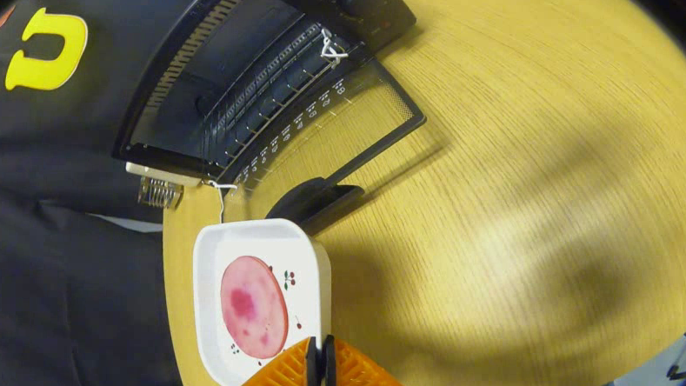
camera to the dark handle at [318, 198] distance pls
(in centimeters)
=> around 21.1 cm
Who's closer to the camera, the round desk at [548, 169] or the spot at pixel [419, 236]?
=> the round desk at [548, 169]
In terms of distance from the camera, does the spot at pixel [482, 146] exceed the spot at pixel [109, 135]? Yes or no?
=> no
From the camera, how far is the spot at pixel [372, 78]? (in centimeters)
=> around 24.3 cm
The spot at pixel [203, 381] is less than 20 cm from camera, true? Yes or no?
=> no
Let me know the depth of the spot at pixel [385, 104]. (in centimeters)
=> around 23.8 cm
